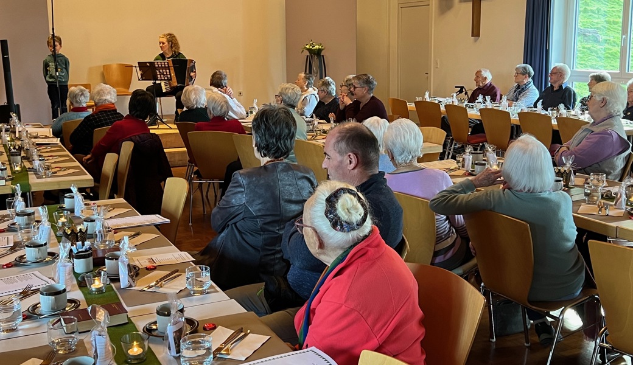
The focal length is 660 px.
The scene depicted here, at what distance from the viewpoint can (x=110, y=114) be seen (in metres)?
6.40

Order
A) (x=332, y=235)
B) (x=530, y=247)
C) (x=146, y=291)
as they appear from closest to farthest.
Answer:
1. (x=332, y=235)
2. (x=146, y=291)
3. (x=530, y=247)

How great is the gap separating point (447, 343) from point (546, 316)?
125cm

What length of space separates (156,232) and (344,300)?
63.4 inches

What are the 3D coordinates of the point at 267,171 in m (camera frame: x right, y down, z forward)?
(-0.24, -0.05, 3.15)

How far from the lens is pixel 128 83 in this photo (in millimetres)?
12477

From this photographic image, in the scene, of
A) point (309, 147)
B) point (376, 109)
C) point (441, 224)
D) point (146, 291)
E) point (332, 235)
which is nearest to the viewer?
point (332, 235)

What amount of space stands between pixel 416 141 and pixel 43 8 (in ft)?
32.8

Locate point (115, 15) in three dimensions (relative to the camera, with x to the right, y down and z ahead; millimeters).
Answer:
(-3809, -3174, 12461)

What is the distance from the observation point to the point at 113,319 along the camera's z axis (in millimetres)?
2008

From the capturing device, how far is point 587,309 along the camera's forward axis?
3.26 meters

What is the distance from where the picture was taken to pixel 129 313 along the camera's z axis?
2.13 meters

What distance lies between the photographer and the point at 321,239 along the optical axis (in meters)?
1.95

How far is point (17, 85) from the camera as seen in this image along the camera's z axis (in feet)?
38.4

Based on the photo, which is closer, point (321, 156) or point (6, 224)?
point (6, 224)

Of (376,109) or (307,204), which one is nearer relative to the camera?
(307,204)

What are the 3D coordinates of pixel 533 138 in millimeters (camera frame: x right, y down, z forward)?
(1036, -211, 3131)

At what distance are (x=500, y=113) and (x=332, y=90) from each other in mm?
2091

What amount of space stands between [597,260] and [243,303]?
4.79ft

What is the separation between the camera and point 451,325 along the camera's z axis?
2.09 meters

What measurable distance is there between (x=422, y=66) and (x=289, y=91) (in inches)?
252

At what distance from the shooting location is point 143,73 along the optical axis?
10008 mm

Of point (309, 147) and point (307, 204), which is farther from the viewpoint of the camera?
point (309, 147)
